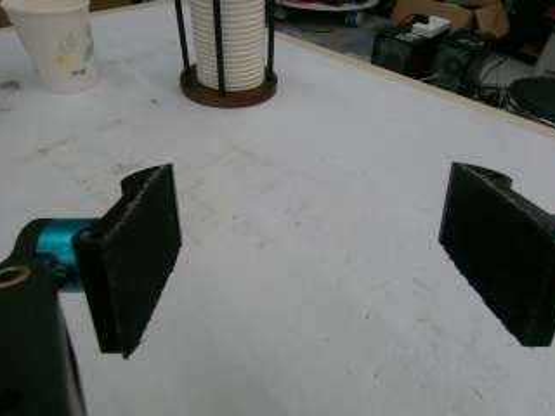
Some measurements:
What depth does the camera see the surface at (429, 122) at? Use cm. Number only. 38.2
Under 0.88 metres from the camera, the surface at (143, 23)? yes
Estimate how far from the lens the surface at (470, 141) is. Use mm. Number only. 359
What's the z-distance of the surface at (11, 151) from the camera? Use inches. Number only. 12.2
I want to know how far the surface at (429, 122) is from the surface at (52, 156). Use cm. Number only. 34.9
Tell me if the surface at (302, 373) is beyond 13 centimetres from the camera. yes
